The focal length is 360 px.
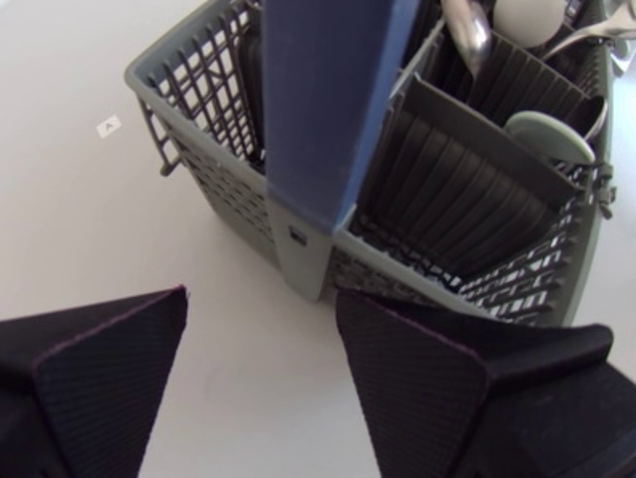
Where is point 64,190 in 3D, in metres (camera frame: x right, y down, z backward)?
(-0.175, -0.031, -0.207)

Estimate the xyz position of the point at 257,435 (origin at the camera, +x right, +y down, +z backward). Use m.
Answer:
(-0.028, 0.104, -0.170)

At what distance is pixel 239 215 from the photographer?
6.03 inches

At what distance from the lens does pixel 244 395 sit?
17.6cm

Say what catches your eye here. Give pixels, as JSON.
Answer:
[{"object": "basket", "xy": [228, 148]}]

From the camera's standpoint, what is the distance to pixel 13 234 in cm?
19.4

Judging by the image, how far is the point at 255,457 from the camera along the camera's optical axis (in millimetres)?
166

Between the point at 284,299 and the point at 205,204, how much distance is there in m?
0.073

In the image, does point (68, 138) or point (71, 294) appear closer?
point (71, 294)

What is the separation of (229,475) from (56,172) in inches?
9.16

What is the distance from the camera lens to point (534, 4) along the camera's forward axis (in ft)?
0.335

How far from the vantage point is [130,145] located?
219 millimetres

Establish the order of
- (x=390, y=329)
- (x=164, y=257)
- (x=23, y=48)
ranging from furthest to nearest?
(x=23, y=48)
(x=164, y=257)
(x=390, y=329)

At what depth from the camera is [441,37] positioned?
118mm

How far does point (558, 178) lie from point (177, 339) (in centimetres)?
13.6

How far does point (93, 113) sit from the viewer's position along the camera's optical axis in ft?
0.747

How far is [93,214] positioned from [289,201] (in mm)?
178

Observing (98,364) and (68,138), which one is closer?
(98,364)
